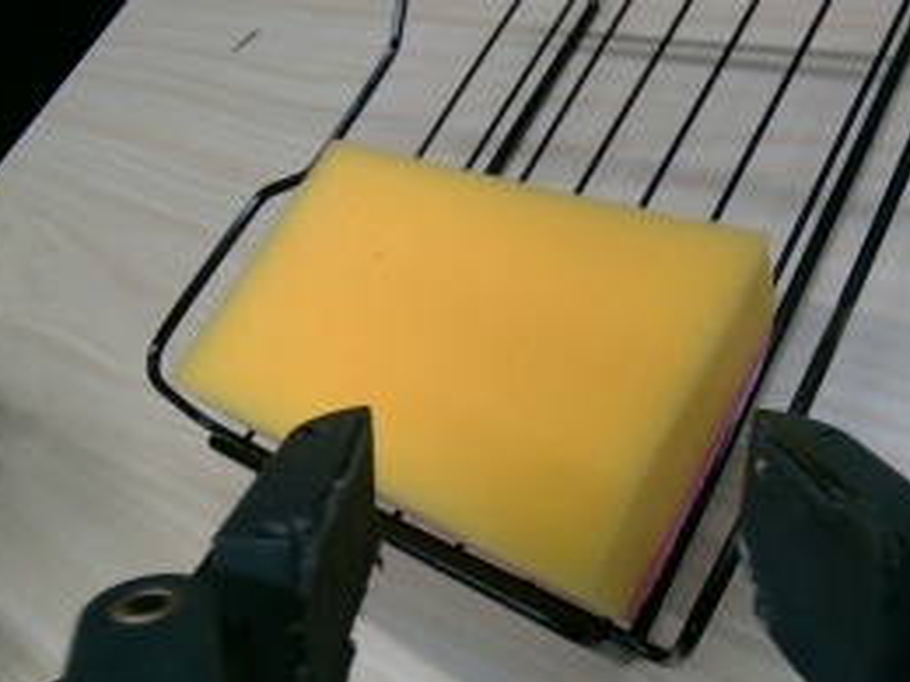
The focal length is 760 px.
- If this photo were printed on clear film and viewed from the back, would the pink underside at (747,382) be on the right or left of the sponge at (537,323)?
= left
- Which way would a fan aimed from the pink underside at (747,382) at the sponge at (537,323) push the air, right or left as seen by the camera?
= left
